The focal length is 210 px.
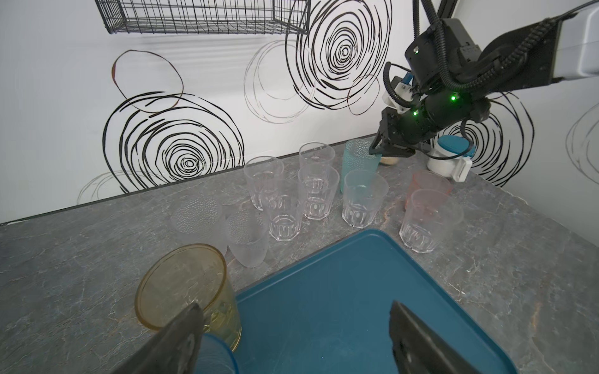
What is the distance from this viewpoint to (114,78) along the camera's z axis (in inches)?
16.56

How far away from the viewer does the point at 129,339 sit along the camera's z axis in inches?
11.38

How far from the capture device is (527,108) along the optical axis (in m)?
0.526

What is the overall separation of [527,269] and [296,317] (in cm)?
43.0

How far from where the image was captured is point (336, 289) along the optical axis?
0.345 m

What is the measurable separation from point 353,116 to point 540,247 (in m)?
0.533

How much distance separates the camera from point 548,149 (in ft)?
1.661

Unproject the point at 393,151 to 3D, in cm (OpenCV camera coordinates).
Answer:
(17.8, -6.1, 40.5)

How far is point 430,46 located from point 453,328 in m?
0.380

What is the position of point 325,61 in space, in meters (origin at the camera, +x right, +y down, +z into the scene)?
(0.068, -0.317, 0.580)

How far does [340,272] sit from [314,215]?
133 millimetres

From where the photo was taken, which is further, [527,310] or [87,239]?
[87,239]

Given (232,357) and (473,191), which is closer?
(232,357)

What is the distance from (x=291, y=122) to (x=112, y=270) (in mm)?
514

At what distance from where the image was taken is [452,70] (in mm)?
287

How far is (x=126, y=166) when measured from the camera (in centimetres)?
50.7

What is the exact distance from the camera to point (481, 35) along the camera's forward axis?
1.918 ft

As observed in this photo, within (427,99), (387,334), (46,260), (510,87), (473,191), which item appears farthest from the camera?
(473,191)

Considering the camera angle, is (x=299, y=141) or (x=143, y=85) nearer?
(x=143, y=85)

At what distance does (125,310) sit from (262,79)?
511mm

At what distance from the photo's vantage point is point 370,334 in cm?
29.9

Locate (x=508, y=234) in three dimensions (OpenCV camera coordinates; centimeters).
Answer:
(43.6, 9.2, 44.7)

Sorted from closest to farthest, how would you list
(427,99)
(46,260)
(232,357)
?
(232,357), (427,99), (46,260)
